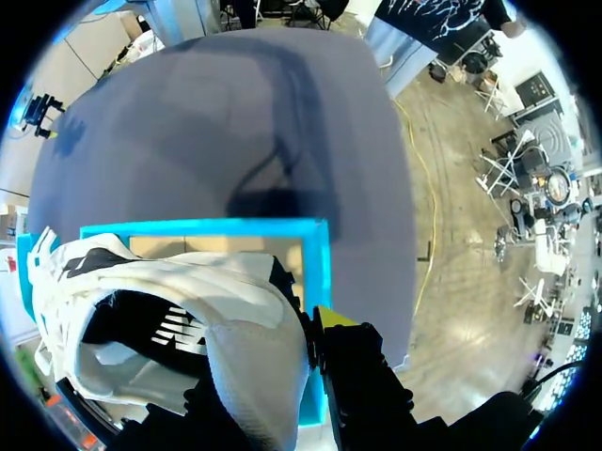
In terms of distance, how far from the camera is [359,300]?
1.135 feet

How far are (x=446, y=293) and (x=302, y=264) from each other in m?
1.557

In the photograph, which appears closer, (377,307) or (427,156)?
(377,307)

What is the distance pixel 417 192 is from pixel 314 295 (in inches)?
52.96

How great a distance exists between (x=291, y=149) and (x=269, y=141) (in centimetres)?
4.5

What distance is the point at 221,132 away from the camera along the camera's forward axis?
0.339m

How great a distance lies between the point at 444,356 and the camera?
1207 millimetres

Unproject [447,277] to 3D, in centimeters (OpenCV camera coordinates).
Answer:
(118.2, 38.2, 123.7)

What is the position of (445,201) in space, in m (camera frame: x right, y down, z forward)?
(1.173, -0.228, 1.276)

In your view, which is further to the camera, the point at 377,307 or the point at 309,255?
the point at 377,307

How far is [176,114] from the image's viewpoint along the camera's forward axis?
330 millimetres

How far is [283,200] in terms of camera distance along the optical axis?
13.49 inches

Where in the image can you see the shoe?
[189, 301]

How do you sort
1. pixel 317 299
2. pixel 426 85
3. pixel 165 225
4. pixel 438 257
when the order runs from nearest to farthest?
pixel 165 225 → pixel 317 299 → pixel 438 257 → pixel 426 85

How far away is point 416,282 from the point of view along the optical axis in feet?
1.194

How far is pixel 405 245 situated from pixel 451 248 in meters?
1.354

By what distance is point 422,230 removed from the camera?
1.229 metres

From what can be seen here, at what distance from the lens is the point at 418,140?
1287mm
